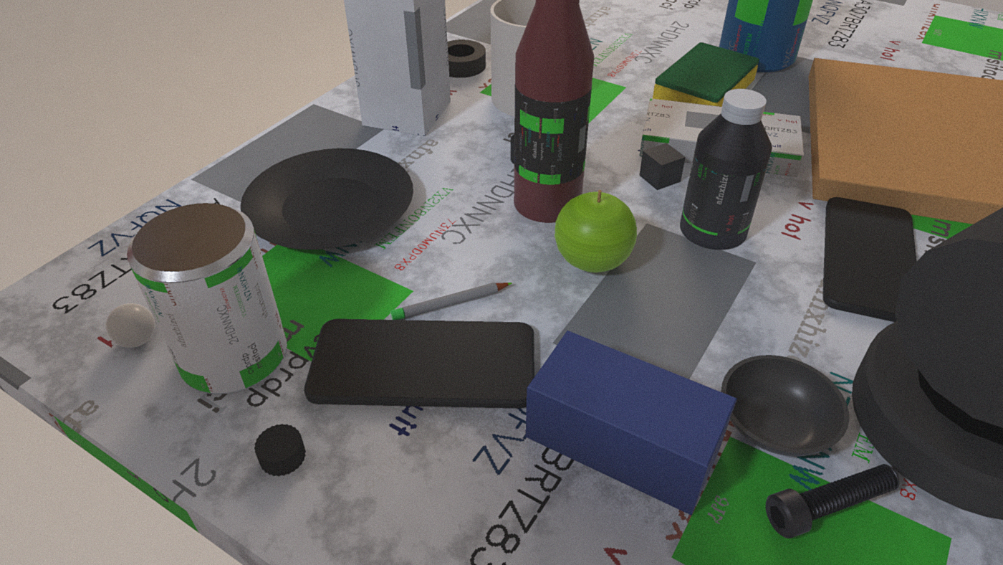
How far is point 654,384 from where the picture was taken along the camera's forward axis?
437mm

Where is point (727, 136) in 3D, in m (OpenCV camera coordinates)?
(0.168, -0.108, 0.548)

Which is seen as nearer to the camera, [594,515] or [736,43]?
[594,515]

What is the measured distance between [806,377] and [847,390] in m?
0.038

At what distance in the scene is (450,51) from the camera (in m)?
0.845

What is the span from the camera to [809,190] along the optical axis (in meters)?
0.666

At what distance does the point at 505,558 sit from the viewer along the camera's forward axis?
41.1 cm

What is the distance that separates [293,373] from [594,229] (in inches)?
9.41

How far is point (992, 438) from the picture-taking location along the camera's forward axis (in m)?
0.424

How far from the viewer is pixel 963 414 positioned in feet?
1.403

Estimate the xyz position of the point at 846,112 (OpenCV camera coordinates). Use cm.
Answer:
(33.8, -16.7, 72.2)

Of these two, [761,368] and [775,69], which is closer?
[761,368]

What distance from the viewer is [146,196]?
2194 millimetres

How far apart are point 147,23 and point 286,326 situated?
3085 mm

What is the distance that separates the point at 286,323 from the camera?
0.546 meters

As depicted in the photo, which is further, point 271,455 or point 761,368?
point 761,368

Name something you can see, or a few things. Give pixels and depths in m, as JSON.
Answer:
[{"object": "cap", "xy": [280, 449], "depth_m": 0.447}, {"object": "box", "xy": [628, 419], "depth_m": 0.418}]

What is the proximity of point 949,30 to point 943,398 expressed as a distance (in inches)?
26.65
